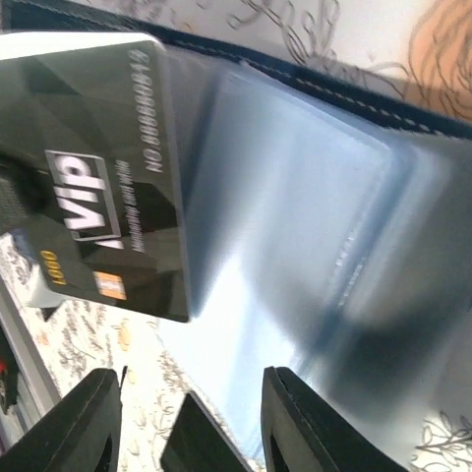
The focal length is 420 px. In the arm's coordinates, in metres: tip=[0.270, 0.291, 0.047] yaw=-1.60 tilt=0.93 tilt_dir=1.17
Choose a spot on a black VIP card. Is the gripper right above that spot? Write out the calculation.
Black VIP card: at (65, 88)
Going straight down, the gripper lands at: (280, 356)
Gap right in the picture ≈ -0.024 m
Gap up in the picture ≈ 0.067 m
Picture right, in the arm's axes = (cos(yaw), sin(yaw)) = (cos(-1.60), sin(-1.60)) = (-0.029, -1.000)
Picture up, in the arm's axes = (-sin(yaw), cos(yaw)) = (1.000, -0.029)
Move = gap right * picture right + gap up * picture up = -0.024 * (-0.029, -1.000) + 0.067 * (1.000, -0.029) = (0.068, 0.022) m
New position = tip + move = (0.270, 0.291) + (0.068, 0.022) = (0.338, 0.313) m
Length of the move = sqrt(0.068^2 + 0.022^2) = 0.071 m
Lined up (within 0.02 m)? 0.071 >= 0.02, so no
